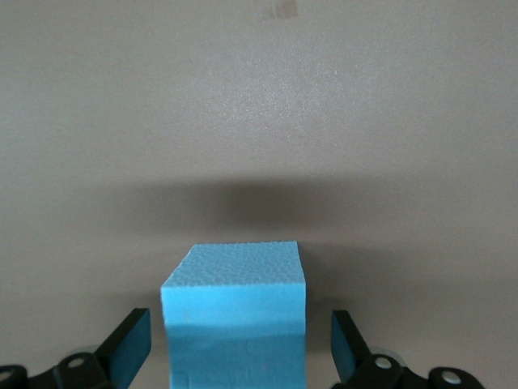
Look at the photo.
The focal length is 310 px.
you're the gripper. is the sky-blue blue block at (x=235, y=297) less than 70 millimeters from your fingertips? yes
